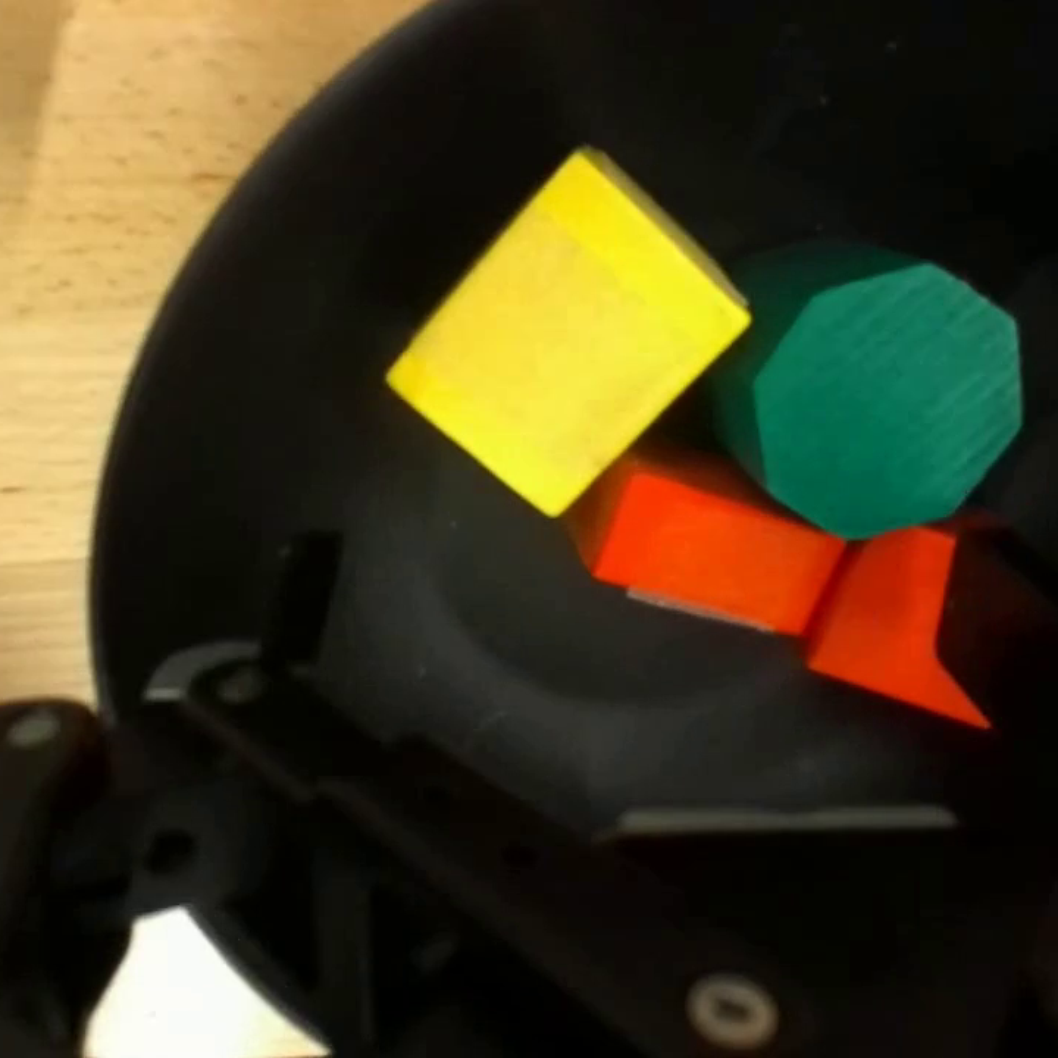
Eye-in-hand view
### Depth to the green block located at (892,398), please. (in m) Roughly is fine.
0.15

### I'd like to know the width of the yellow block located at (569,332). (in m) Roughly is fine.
0.04

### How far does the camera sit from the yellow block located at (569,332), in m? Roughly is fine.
0.14

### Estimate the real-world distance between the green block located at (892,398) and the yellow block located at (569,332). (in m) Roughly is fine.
0.05

